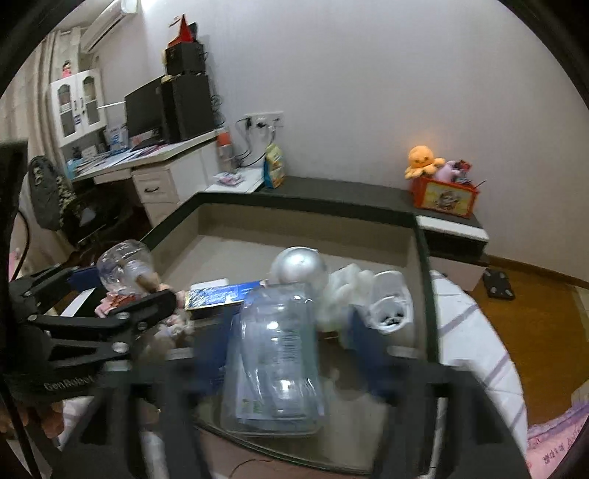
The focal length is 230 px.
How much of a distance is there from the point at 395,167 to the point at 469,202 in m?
0.43

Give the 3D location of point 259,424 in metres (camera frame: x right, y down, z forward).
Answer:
(-0.013, 0.076, 0.079)

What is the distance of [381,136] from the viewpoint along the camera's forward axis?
95.4 centimetres

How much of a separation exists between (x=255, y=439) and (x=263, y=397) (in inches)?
2.28

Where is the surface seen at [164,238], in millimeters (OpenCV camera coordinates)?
(-143, -15, 231)

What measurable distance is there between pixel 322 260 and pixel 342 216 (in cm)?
10.4

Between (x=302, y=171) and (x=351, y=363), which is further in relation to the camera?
(x=302, y=171)

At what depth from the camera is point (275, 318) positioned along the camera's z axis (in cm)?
10.8

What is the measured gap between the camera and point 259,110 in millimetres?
1053

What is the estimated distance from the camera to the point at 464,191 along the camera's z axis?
776mm

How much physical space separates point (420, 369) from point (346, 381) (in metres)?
0.09

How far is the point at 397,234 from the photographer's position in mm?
219

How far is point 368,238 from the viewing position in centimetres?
23.5

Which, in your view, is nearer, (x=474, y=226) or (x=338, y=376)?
(x=338, y=376)

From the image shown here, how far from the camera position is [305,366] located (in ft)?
0.32

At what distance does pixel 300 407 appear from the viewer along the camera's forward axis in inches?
3.30

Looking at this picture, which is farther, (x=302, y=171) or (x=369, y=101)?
(x=302, y=171)

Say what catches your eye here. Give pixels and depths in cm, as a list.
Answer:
- blue-tinted jar (276, 354): 9.9 cm
